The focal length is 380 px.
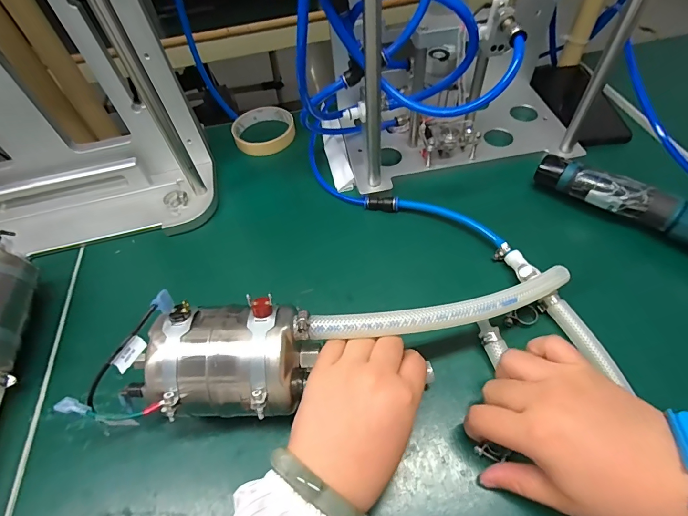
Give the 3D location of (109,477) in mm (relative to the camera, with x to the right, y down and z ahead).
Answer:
(-179, 168, 291)

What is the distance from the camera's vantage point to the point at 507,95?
0.510 m

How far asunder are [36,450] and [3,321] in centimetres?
11.1

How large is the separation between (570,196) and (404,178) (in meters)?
0.179

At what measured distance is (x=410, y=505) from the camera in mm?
269

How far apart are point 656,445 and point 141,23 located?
502 millimetres

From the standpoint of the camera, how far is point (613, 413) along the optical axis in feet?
0.722

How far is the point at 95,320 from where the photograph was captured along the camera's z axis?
1.269 ft

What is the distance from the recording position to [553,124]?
1.573 feet

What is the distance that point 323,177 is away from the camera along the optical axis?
0.463 m

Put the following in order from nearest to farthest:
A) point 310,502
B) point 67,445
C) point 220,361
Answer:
point 310,502
point 220,361
point 67,445

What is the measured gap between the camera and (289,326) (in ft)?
0.887

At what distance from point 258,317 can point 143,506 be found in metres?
0.164

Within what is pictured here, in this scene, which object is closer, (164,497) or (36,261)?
(164,497)

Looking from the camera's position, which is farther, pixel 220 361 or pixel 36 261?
pixel 36 261

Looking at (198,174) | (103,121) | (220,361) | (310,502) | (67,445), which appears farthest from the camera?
(103,121)

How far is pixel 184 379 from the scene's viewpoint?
0.261 m

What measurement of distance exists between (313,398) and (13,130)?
42.1cm

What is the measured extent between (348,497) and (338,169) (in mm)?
350

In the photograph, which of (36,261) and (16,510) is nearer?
(16,510)

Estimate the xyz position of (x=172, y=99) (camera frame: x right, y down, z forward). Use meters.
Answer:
(-0.184, -0.170, 0.408)

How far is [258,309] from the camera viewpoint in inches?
10.69

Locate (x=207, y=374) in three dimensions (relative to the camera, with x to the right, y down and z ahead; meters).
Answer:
(-0.093, 0.079, 0.258)
